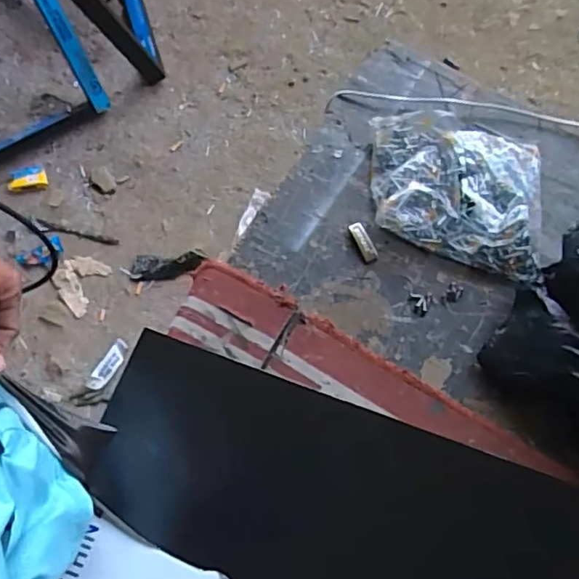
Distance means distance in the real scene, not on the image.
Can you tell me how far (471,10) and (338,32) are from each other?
0.42 metres

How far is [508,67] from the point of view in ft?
5.30

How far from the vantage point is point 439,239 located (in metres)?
0.59

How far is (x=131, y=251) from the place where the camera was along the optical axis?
138.5 cm

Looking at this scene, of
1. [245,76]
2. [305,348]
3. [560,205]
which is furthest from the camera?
[245,76]

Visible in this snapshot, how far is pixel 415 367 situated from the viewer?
552 millimetres

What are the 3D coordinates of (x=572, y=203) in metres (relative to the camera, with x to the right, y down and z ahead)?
(0.309, -0.095, 0.612)

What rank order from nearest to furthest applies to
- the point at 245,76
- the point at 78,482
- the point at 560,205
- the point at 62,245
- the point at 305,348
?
the point at 78,482 < the point at 305,348 < the point at 560,205 < the point at 62,245 < the point at 245,76

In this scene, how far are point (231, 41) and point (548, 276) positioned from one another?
136.4 centimetres

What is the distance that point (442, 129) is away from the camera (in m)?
0.61

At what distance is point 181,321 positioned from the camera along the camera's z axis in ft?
1.83

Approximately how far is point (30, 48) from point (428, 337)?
1.52m

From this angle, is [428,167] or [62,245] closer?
[428,167]

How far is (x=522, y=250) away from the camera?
1.872ft

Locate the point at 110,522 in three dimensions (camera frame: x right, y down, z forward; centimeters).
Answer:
(-15.3, 20.0, 48.5)

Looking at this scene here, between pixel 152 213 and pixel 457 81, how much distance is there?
3.040 ft

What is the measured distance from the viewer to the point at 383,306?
1.876 ft

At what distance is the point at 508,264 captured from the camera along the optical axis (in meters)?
0.57

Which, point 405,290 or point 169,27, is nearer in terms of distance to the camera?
point 405,290

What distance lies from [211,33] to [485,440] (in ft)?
4.94

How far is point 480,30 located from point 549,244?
134.6 centimetres

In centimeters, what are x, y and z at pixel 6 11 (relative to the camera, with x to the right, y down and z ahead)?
(-81.5, -80.0, 164.9)

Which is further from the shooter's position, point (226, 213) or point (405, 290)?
point (226, 213)
